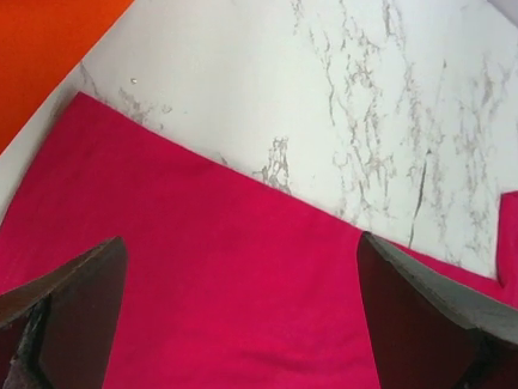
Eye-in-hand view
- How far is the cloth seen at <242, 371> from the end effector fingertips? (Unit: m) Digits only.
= 0.187
